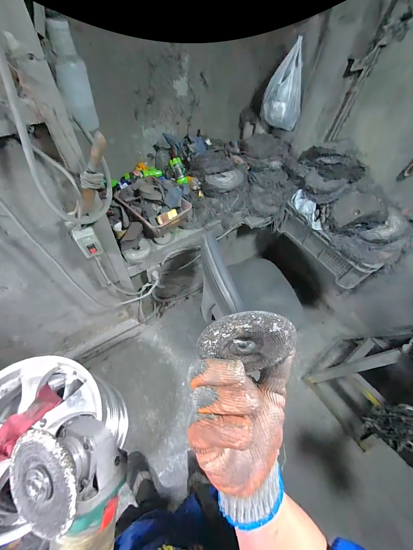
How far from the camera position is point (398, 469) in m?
1.04

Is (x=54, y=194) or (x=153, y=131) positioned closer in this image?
(x=54, y=194)

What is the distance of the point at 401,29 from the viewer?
2.454 feet

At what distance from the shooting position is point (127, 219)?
3.161ft

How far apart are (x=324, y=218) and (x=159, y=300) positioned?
998mm

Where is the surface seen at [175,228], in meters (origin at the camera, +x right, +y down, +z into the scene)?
(-0.138, -0.209, 0.988)

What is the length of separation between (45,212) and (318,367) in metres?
1.48

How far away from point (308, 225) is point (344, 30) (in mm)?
681

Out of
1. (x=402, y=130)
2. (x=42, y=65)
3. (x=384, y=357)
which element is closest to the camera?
(x=42, y=65)

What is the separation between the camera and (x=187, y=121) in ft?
3.50

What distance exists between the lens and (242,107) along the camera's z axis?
44.61 inches

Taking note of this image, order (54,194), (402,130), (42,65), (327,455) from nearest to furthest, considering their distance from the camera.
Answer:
1. (42,65)
2. (54,194)
3. (402,130)
4. (327,455)

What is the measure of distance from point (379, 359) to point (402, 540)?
70.9 centimetres

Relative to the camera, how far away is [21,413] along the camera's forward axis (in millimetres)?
760

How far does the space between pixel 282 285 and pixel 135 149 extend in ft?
3.33

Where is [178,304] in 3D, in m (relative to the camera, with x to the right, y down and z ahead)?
(-0.187, 0.193, 1.448)

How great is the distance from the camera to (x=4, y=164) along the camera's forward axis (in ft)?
1.70

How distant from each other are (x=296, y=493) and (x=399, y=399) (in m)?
0.70

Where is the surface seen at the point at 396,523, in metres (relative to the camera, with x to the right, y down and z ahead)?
(0.799, 1.046, 0.923)

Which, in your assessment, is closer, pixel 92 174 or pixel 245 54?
pixel 92 174

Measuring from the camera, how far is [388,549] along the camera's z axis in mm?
870

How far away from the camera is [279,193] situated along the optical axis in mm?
1072

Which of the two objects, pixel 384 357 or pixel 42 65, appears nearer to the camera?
pixel 42 65
